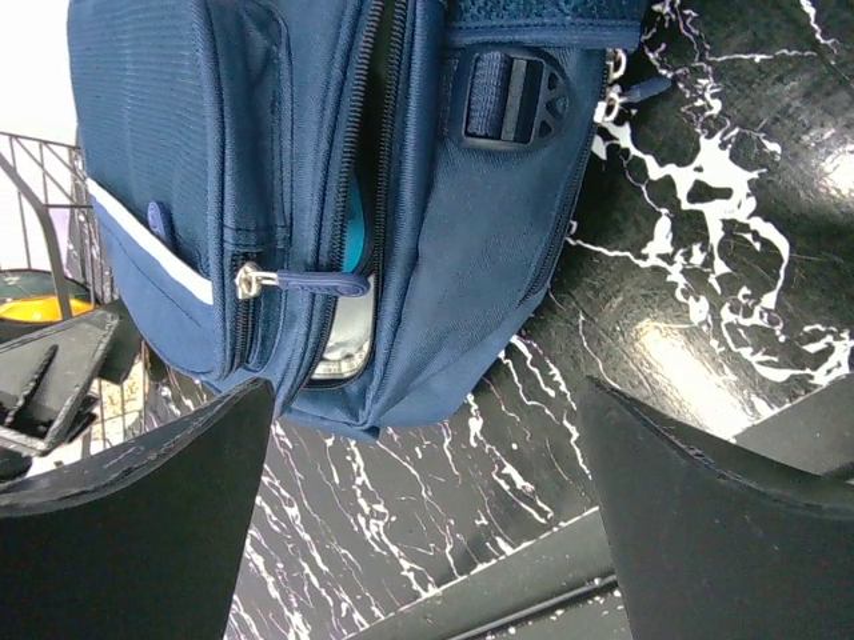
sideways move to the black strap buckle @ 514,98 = 2.9 cm to the right
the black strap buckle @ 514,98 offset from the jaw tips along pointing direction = 8.4 cm
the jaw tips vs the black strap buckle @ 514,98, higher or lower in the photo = lower
